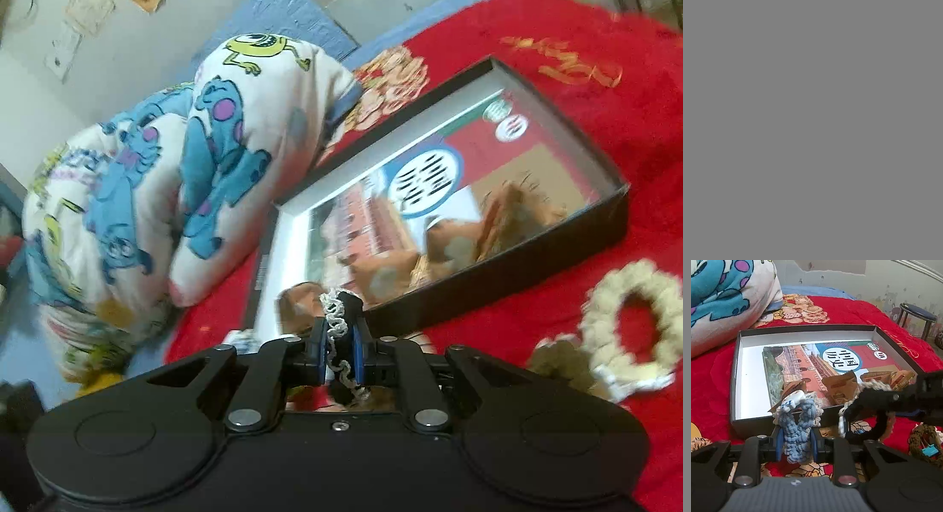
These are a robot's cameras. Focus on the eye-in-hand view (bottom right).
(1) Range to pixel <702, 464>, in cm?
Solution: 6.0 cm.
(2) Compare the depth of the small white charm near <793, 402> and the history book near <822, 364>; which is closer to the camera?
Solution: The small white charm.
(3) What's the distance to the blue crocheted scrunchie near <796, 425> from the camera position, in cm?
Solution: 13.3 cm.
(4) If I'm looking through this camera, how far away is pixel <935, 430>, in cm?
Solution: 22.1 cm.
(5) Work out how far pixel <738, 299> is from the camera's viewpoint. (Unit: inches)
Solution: 11.8 in.
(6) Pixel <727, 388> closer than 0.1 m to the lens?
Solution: No.
